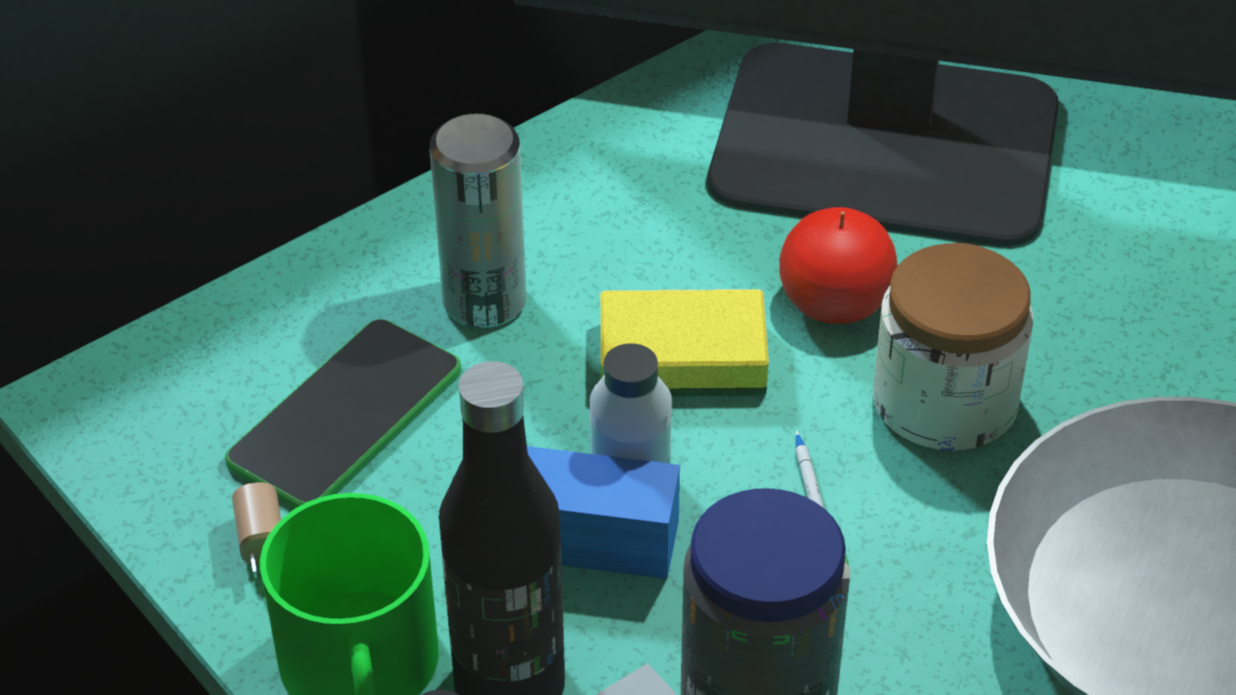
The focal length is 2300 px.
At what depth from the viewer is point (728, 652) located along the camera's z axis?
110.8 cm

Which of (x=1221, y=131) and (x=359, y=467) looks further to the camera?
(x=1221, y=131)

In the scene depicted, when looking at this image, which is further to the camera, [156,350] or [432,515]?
[156,350]

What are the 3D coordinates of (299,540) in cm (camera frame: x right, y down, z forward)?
(-17.0, 10.3, 122.6)

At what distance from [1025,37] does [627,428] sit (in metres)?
0.395

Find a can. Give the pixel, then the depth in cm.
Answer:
[479,219], 135.8 cm

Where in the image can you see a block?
(613, 511)

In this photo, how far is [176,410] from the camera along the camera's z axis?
137.9cm

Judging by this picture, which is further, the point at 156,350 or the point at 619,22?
the point at 619,22

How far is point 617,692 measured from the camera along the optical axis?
120.1cm

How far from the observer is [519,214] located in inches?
54.32

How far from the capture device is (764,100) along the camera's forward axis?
1.567 metres

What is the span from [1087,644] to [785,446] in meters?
0.216

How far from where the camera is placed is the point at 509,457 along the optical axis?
1090mm

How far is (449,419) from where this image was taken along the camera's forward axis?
4.506 feet

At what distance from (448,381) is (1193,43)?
0.507 m

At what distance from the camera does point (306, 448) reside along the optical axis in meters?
1.346

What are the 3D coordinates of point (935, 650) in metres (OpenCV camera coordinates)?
(0.173, 0.165, 1.251)

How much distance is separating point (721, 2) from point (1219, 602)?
1.646 feet
